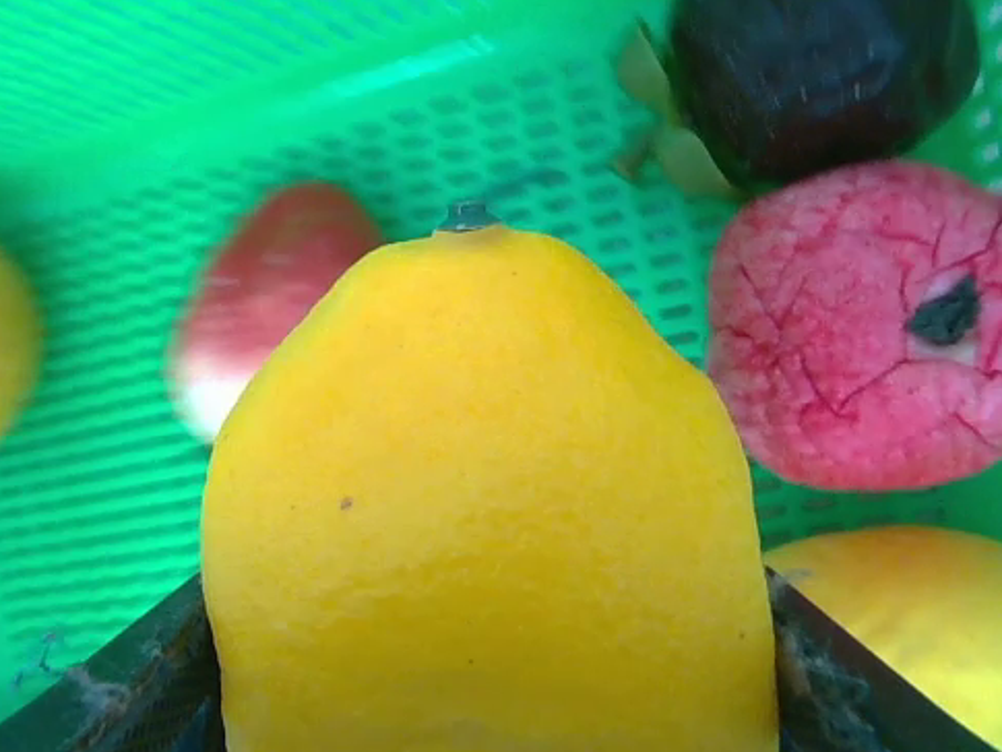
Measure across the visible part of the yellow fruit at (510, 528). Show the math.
Physical size ≈ 5.4 cm
Endpoints: (203, 528), (757, 528)
Size in the image = 757 − 203 = 554 px
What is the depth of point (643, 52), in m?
0.178
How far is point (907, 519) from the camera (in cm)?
18.8
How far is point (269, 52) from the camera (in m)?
0.202
